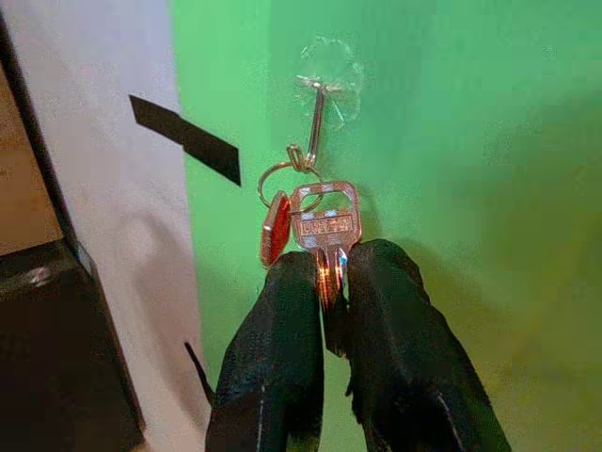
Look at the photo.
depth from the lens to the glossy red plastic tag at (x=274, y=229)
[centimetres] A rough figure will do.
10

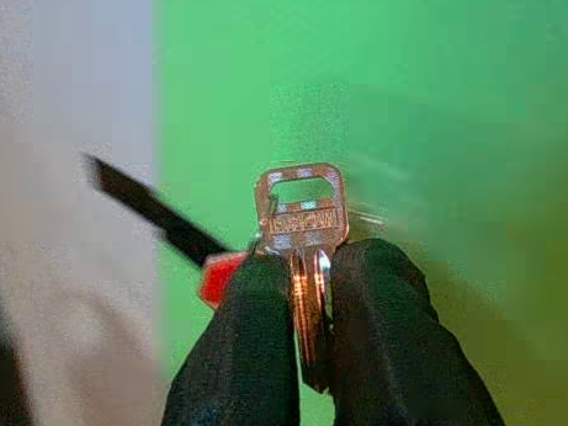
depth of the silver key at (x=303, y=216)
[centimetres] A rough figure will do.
11

